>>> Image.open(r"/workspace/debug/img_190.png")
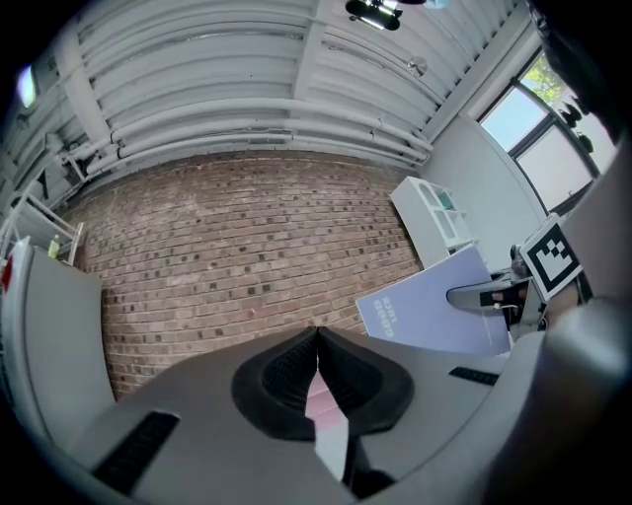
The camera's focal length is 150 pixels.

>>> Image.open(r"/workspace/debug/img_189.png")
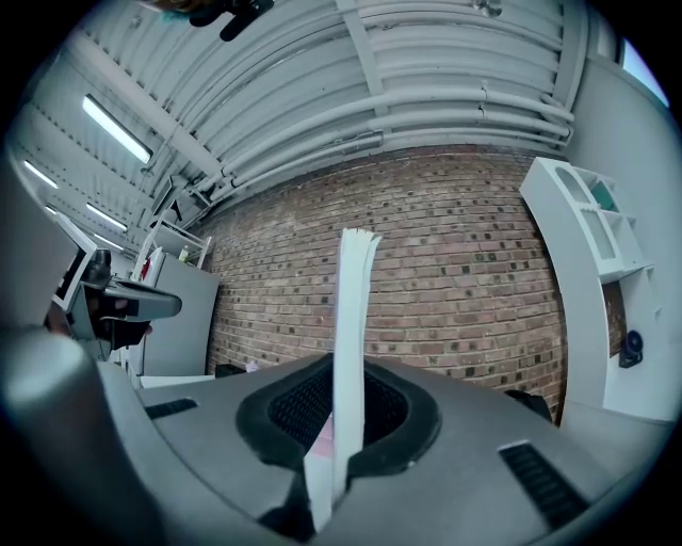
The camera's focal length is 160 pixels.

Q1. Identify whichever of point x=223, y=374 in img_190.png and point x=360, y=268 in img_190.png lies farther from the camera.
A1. Point x=360, y=268 in img_190.png

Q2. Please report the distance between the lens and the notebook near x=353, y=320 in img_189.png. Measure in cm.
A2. 10 cm

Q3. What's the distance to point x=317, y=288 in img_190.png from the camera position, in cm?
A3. 83 cm

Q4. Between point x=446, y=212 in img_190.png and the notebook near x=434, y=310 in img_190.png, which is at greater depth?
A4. Point x=446, y=212 in img_190.png

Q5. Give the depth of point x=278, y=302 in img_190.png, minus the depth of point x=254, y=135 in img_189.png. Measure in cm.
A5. -50 cm

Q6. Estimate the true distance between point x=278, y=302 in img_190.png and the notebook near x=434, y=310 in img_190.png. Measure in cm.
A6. 69 cm

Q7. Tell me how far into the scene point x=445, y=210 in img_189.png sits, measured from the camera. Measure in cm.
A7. 80 cm

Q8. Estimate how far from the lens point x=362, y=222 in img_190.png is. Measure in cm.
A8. 111 cm

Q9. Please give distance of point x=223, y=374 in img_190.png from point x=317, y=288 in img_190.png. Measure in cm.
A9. 80 cm

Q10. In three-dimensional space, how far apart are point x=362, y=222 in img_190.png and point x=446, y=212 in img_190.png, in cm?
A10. 79 cm

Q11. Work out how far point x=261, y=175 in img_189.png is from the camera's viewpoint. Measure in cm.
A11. 131 cm

